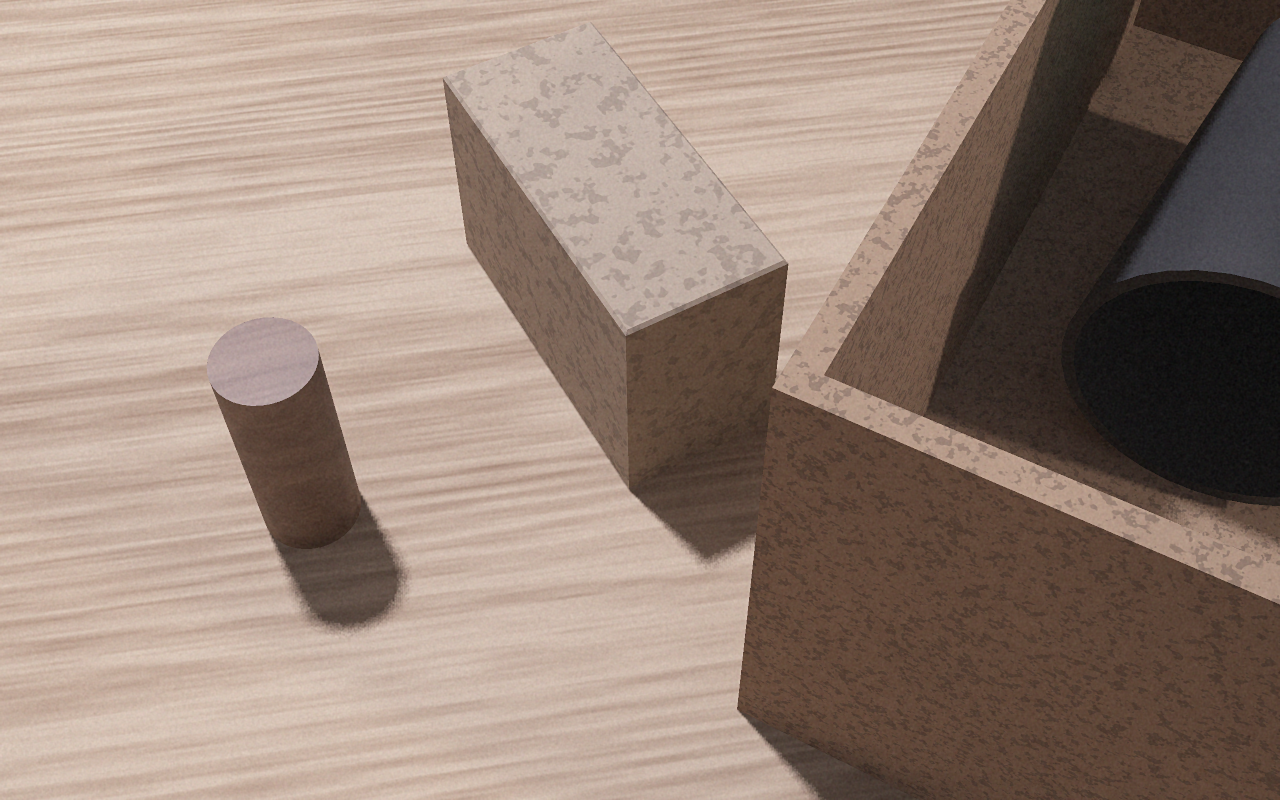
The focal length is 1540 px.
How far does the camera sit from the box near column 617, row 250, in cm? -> About 33.5 cm
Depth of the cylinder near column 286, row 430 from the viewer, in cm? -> About 32.4 cm
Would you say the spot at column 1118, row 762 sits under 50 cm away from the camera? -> Yes
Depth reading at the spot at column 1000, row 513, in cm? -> About 23.5 cm
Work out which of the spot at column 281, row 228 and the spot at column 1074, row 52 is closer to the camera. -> The spot at column 1074, row 52
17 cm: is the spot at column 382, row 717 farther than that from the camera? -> Yes
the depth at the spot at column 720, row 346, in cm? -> About 34.4 cm
